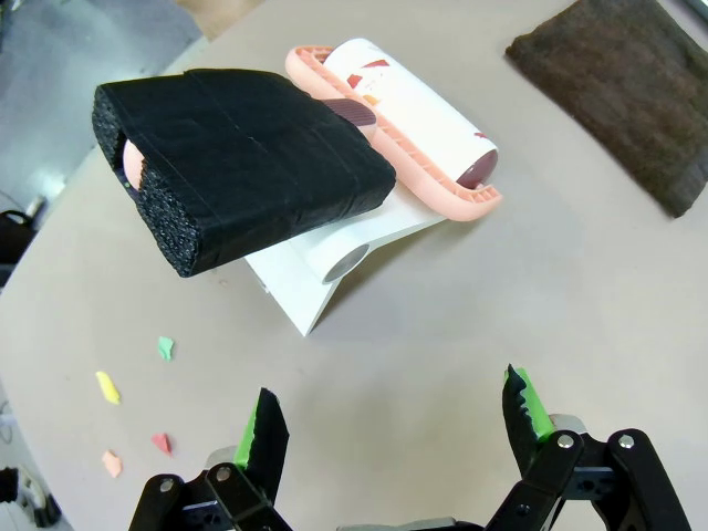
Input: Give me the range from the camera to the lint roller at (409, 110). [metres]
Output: Approximately 0.178 metres.
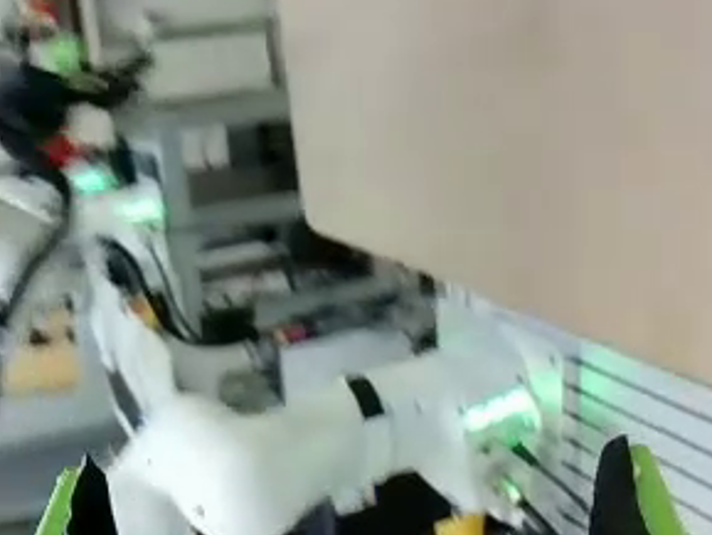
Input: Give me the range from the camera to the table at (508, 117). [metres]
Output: Approximately 0.660 metres.
